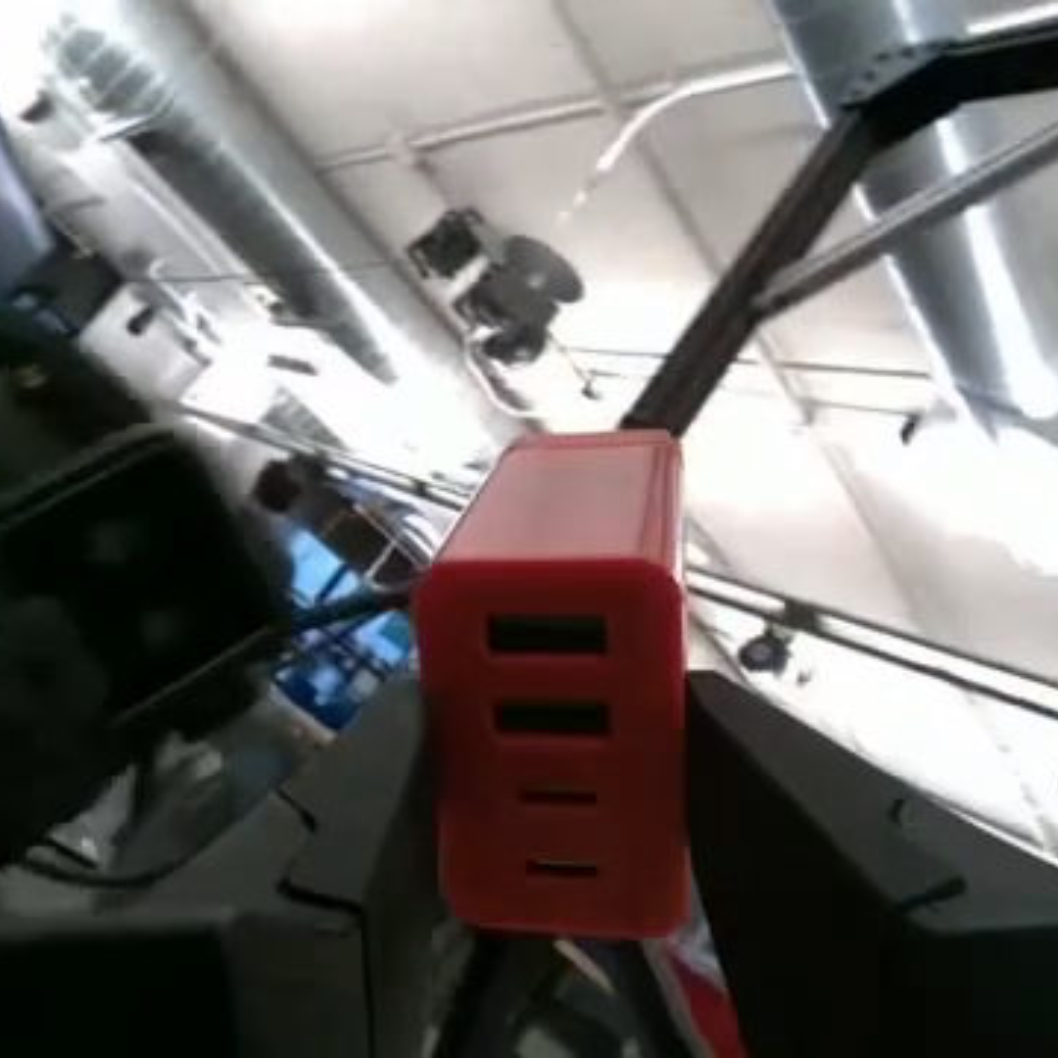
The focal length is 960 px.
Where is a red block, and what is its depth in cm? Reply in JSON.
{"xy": [551, 592], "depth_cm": 9.4}
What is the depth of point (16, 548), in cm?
15.9
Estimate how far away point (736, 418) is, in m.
3.356
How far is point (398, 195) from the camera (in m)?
3.746
